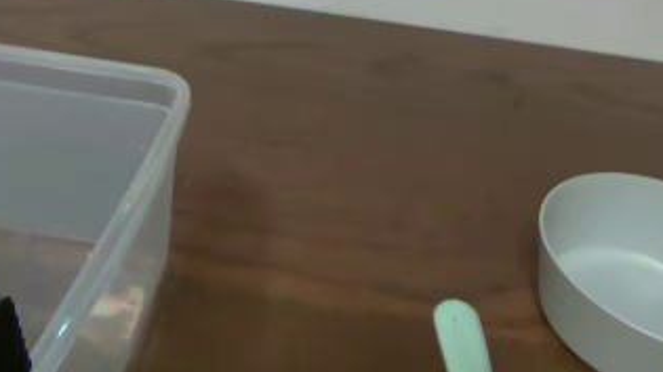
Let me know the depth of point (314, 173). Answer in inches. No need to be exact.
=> 16in
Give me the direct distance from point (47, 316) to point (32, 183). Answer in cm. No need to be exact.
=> 6cm
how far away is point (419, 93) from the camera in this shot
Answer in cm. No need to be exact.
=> 51cm
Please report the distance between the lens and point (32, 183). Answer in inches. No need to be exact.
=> 13in
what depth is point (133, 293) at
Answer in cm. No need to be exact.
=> 28cm
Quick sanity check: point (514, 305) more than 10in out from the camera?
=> yes
